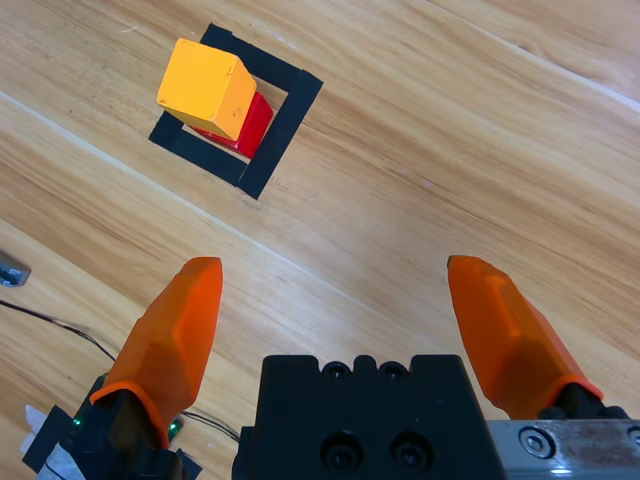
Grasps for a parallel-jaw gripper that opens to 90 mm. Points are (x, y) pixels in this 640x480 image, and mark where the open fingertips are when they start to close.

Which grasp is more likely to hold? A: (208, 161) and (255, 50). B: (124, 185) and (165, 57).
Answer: A

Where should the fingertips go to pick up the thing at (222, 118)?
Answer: [[201, 161], [229, 37]]

